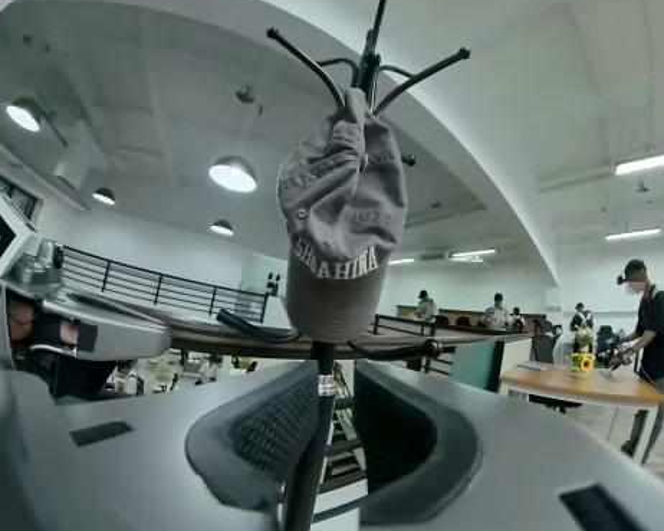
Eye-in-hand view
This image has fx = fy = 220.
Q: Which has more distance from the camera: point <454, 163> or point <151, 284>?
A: point <151, 284>
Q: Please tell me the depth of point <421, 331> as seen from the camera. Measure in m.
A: 3.52 metres
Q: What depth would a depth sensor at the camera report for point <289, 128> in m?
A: 2.65 metres
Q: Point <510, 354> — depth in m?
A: 1.21 metres
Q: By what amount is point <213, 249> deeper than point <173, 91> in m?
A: 3.60 metres
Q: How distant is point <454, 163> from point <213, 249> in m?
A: 5.91 metres
